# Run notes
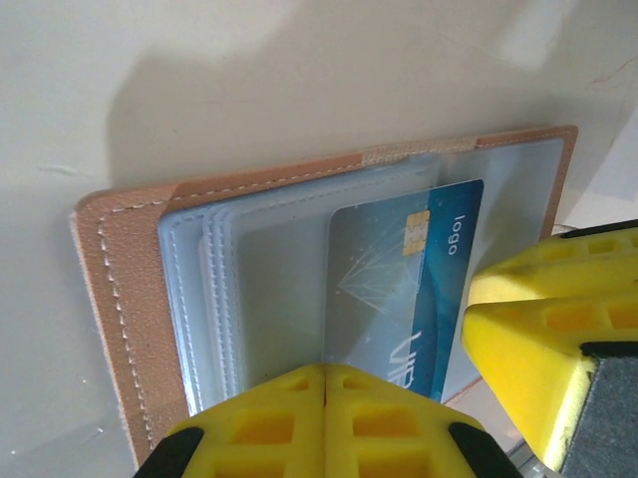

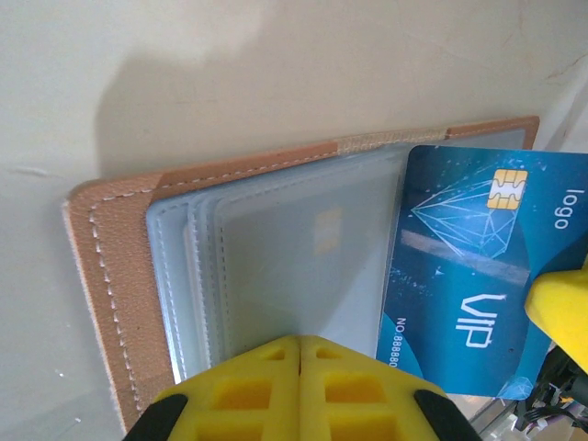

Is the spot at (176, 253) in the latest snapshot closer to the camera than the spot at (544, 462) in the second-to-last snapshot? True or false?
true

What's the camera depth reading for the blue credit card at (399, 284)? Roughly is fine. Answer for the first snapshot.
11 cm

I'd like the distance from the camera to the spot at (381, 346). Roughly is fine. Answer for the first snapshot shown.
11 cm

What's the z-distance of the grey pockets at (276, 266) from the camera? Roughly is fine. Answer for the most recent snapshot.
8 cm

